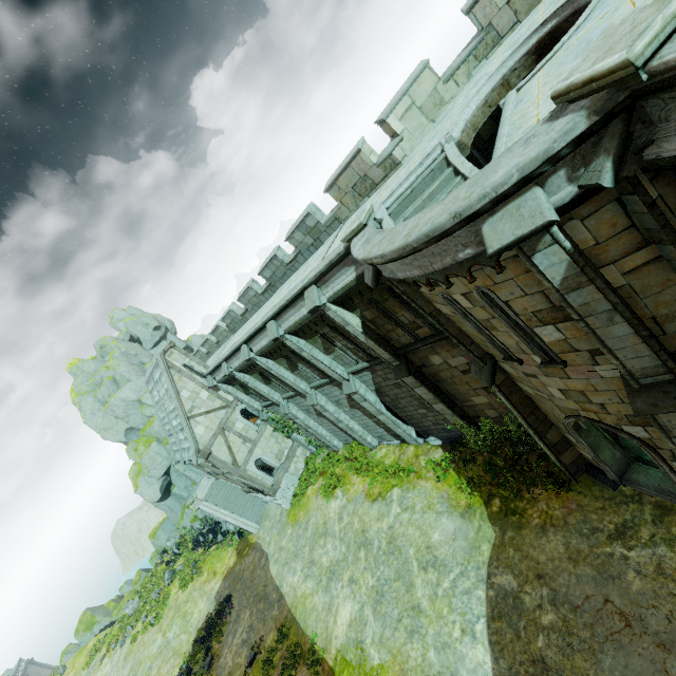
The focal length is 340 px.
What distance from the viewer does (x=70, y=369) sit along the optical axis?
4084 cm

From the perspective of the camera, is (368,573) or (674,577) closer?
(674,577)

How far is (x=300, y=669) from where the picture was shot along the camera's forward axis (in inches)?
599

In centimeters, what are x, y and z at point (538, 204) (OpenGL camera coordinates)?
(246, 164, -416)

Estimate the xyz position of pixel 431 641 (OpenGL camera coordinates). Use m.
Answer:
(3.10, -10.08, -11.22)

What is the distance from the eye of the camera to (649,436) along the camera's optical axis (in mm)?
7352

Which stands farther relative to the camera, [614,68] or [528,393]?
[528,393]

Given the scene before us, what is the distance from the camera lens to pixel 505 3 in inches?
376

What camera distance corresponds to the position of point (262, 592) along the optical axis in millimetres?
21000

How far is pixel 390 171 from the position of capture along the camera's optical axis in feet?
38.2

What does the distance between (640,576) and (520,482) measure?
3967mm

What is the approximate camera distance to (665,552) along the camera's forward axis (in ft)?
28.3

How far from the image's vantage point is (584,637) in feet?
28.8

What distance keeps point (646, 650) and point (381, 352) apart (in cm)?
1017

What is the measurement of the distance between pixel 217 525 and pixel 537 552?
1227 inches

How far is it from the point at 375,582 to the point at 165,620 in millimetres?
24065

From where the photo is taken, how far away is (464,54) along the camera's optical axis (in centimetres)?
1049

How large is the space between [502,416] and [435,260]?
33.5ft

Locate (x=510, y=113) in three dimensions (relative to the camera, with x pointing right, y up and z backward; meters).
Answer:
(2.82, 3.66, -5.51)

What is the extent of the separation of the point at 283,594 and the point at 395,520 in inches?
371

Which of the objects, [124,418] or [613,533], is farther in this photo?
[124,418]

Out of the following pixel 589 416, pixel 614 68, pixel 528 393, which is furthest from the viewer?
pixel 528 393

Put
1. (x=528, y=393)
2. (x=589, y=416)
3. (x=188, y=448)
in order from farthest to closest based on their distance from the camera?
1. (x=188, y=448)
2. (x=528, y=393)
3. (x=589, y=416)
